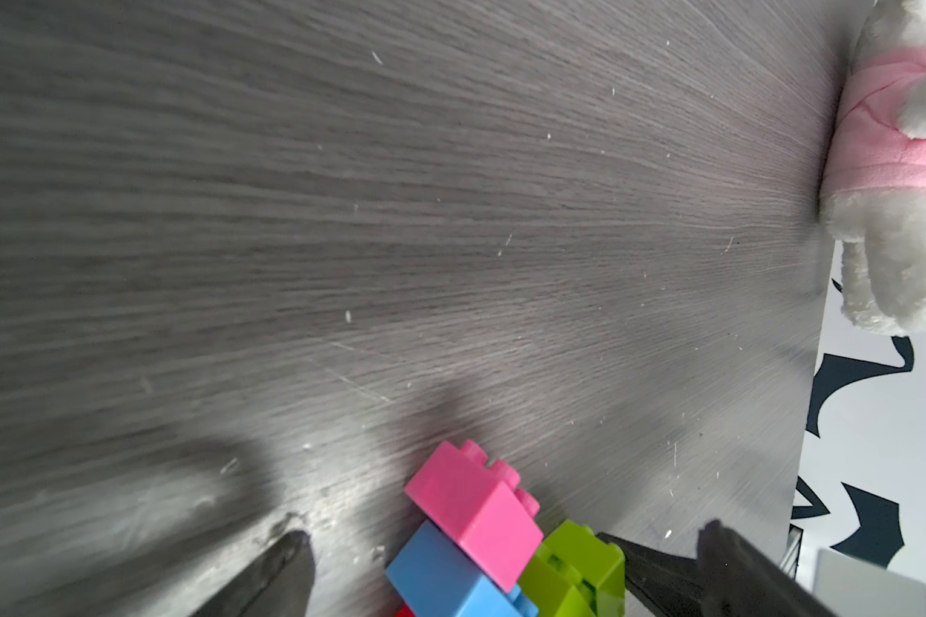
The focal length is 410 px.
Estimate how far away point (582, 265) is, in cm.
17.0
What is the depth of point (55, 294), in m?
0.073
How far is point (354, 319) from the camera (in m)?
0.111
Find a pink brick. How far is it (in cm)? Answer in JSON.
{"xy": [468, 495], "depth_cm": 11.6}
